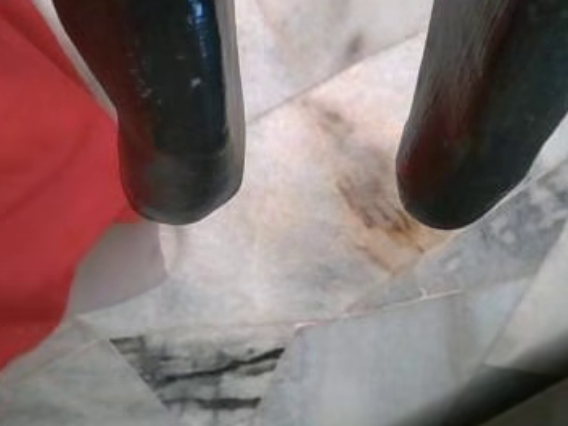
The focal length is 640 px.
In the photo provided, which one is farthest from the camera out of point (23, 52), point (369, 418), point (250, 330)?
point (369, 418)

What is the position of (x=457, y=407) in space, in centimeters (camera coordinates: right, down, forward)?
(24.5, 27.5, 89.9)

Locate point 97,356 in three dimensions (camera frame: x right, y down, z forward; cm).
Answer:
(-20.9, 16.0, 70.3)

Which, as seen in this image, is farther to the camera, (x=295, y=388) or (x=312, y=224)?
(x=295, y=388)

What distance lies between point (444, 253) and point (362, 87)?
24.5 cm

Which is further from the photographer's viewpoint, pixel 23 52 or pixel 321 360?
pixel 321 360

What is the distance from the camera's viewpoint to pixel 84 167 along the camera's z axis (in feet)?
1.53

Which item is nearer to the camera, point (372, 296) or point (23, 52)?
point (23, 52)

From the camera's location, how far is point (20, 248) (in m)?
0.41

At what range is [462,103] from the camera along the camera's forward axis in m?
0.07

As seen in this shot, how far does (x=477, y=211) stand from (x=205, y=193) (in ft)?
0.13

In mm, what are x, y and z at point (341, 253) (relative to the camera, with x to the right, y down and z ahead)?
(66, 46, 724)

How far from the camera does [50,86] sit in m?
0.45

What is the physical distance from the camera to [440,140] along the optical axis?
3.28 inches

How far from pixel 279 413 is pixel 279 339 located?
12.0cm

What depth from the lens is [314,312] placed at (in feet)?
2.48

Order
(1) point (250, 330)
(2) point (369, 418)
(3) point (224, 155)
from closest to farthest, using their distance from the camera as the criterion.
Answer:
(3) point (224, 155), (1) point (250, 330), (2) point (369, 418)

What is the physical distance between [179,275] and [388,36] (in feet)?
1.08

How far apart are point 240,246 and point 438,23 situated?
605 millimetres

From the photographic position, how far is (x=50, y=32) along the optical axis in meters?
0.52

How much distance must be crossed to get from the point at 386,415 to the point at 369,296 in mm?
207

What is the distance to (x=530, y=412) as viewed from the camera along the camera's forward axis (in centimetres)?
79.1

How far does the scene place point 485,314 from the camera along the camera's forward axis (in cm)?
83.2
